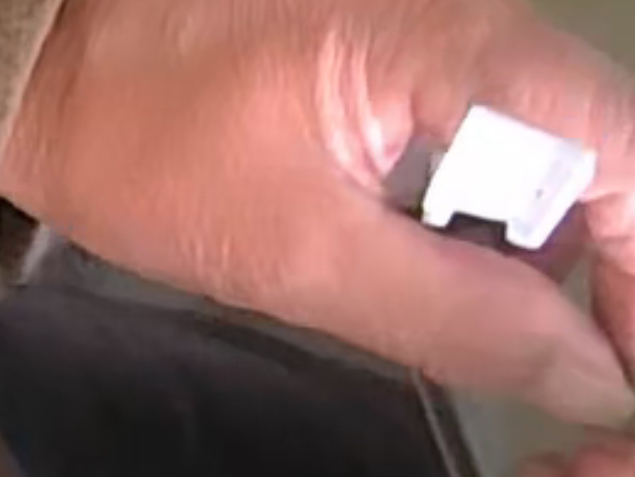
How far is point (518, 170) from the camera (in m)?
0.208
